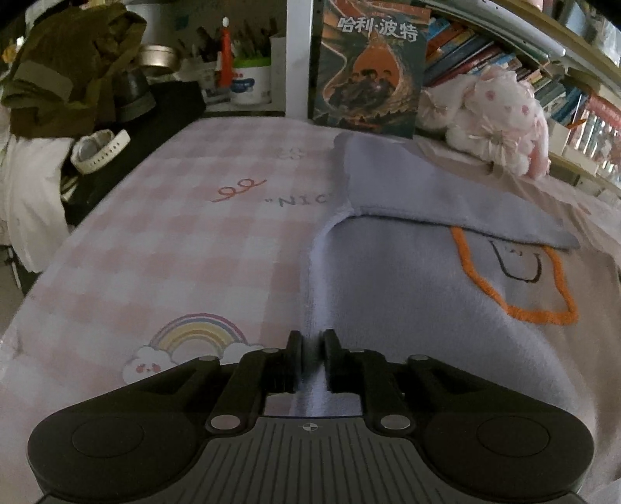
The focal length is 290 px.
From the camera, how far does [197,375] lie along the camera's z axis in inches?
3.13

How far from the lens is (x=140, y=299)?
0.602ft

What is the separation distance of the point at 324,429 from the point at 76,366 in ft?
0.607

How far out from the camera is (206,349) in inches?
6.43

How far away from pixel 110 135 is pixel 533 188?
0.610 metres

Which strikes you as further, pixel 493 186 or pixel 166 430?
pixel 493 186

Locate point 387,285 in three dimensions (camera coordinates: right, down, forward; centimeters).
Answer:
(5.1, 1.2, 19.0)

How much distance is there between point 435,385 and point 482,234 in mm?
218

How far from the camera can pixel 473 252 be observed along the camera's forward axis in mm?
221

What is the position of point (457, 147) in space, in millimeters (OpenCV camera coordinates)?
(236, -194, 400)

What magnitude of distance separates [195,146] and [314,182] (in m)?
0.197

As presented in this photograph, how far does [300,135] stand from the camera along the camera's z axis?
1.299 ft

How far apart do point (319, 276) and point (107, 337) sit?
6.09 inches

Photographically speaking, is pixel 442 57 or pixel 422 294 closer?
pixel 422 294

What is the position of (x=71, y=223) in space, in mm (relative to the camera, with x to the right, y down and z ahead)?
(-292, -53, 261)

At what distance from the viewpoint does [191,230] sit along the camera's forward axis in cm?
23.7

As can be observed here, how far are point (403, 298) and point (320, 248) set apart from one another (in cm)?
6.9

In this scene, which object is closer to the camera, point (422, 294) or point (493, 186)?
point (422, 294)

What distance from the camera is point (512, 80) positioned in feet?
0.969

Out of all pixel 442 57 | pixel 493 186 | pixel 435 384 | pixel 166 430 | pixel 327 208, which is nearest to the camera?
pixel 166 430

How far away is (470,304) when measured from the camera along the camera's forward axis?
6.99 inches

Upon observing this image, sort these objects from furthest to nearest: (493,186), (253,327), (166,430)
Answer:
(493,186) → (253,327) → (166,430)

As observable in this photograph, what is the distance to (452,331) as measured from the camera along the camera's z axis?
0.540ft
